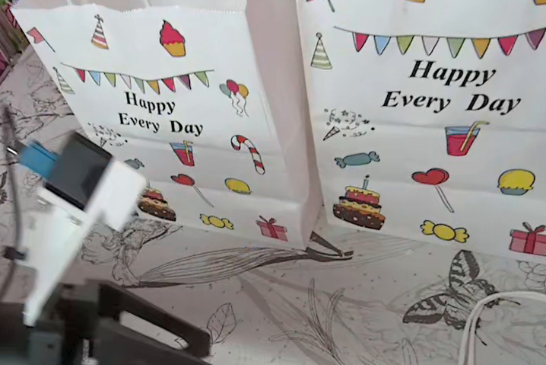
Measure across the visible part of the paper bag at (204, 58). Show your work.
Actual size ≈ 21.2 cm
Opposite edges: (42, 61), (296, 57)
Size in the image = √((296 − 42)² + (61 − 57)²) = 254 px
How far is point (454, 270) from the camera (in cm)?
46.8
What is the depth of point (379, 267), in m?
0.493
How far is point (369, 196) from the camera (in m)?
0.475
